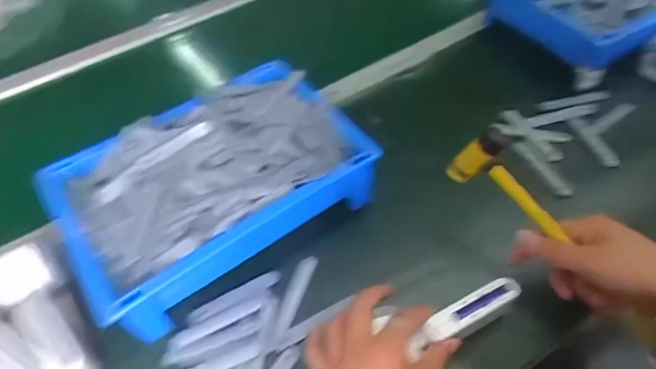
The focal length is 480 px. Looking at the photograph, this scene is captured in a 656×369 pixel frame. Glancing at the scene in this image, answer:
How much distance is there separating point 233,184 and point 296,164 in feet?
0.225

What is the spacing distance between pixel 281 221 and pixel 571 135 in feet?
1.297

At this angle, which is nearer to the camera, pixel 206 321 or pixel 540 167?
pixel 206 321

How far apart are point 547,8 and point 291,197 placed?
52.2 centimetres

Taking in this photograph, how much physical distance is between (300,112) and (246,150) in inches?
3.00

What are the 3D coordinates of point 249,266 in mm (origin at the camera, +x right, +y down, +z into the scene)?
(-86, 89, 526)

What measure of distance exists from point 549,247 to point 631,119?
0.304 m

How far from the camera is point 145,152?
1.696 ft

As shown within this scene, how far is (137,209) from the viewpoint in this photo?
47.5 cm

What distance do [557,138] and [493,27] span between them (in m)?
0.228

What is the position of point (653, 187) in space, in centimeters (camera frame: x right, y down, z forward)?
(36.0, 0.3, 53.3)

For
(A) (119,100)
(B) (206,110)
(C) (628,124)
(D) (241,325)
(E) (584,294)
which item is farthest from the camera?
(A) (119,100)

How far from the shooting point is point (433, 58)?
743 millimetres

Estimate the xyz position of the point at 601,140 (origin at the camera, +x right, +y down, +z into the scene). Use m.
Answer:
(0.346, -0.055, 0.609)

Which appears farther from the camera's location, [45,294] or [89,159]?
[89,159]

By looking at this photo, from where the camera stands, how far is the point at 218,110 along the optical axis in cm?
55.5

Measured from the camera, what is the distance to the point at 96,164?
0.518 m

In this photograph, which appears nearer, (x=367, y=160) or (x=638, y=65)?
(x=367, y=160)

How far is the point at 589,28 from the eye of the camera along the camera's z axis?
69.7 centimetres

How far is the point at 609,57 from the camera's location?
2.152 ft

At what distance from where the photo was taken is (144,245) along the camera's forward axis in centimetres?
44.7

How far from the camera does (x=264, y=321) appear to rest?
0.482 meters

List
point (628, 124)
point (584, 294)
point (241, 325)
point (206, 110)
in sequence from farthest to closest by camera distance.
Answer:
point (628, 124), point (206, 110), point (241, 325), point (584, 294)
